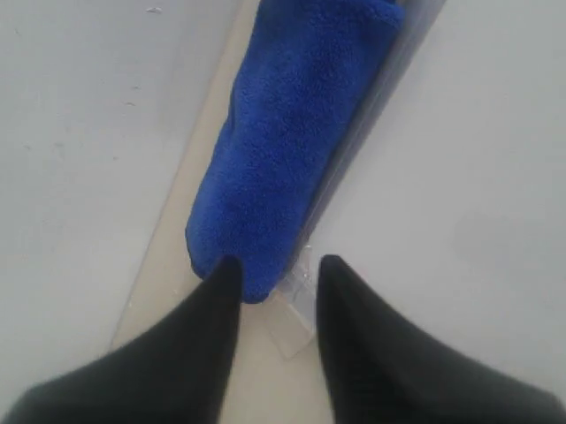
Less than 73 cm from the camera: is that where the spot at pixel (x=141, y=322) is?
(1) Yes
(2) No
(1) Yes
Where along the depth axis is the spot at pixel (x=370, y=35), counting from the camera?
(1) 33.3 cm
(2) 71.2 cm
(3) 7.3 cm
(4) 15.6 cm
(4) 15.6 cm
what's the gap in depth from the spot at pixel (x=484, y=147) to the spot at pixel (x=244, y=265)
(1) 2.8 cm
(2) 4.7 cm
(2) 4.7 cm
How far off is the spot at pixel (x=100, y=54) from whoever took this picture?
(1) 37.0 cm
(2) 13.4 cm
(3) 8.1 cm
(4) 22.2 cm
(4) 22.2 cm
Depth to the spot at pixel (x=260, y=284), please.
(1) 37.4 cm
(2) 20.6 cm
(2) 20.6 cm
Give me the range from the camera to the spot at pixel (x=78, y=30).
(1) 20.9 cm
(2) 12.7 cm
(1) 20.9 cm
